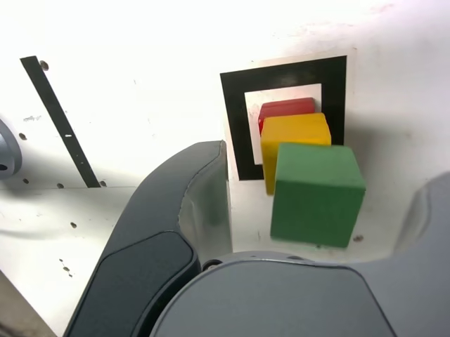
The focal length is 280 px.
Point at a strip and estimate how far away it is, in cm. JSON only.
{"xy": [30, 63], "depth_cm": 25.9}
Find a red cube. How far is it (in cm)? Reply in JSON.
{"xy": [300, 105], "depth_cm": 21.0}
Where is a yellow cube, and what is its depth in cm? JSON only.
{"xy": [302, 129], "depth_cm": 16.9}
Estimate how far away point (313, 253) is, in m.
0.307
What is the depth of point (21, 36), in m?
0.247
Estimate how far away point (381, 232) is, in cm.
27.3
